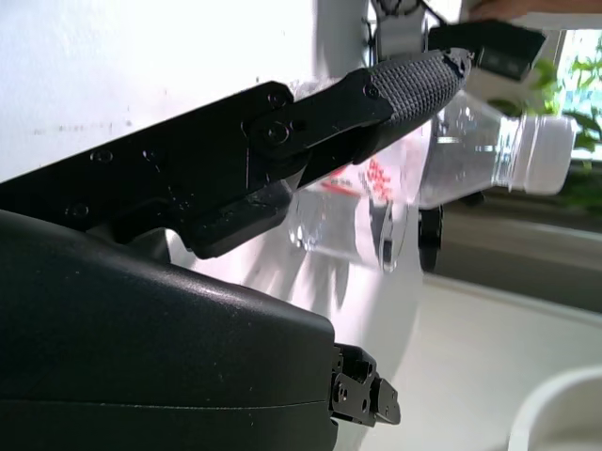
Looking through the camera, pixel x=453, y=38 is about 0.31 m away.
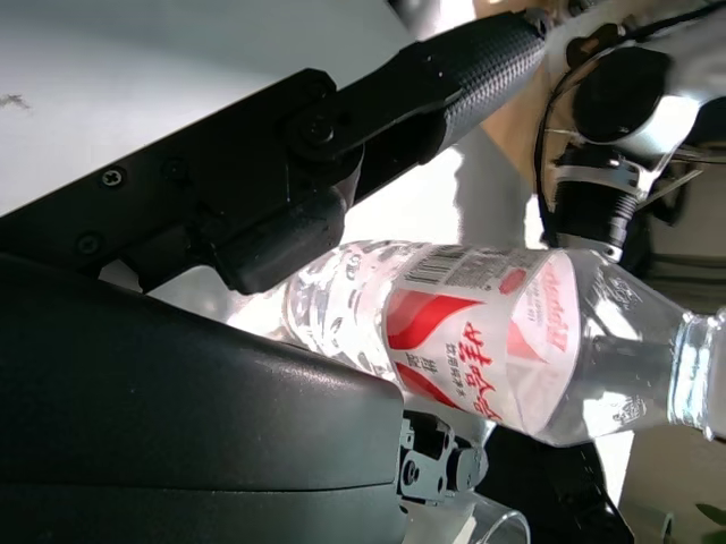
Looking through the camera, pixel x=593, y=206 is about 0.28 m away.
